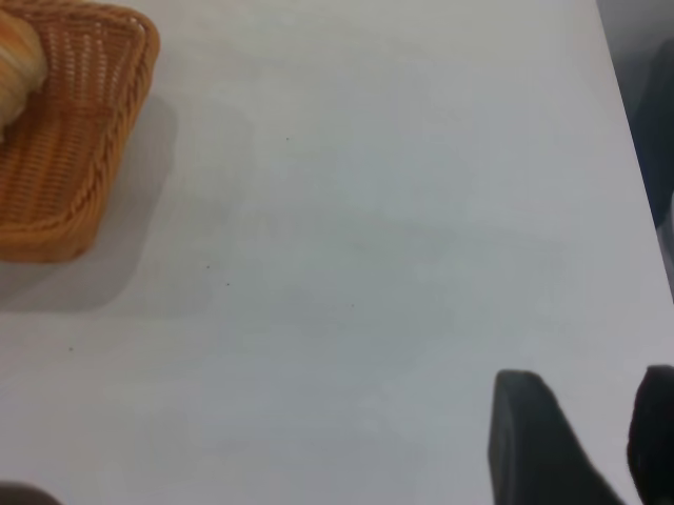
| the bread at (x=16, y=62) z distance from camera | 44.4 centimetres |
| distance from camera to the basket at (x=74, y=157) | 47.3 centimetres |
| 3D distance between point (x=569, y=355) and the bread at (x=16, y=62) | 43.6 centimetres |
